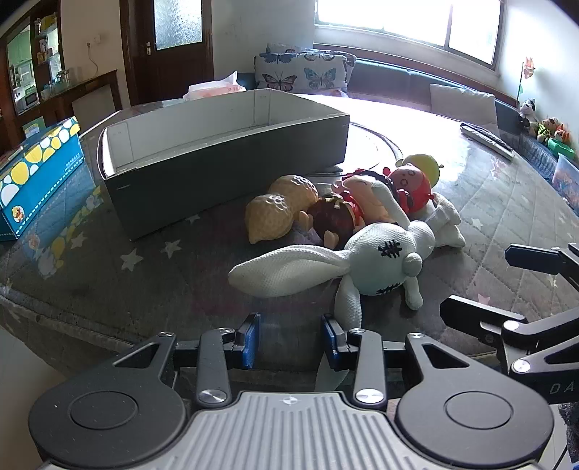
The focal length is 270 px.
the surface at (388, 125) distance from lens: 48.2 centimeters
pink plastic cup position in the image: not in frame
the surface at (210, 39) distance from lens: 152.3 centimeters
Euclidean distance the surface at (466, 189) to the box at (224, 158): 32.5 centimeters
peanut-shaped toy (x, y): (279, 209)
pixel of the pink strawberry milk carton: no pink strawberry milk carton in this image
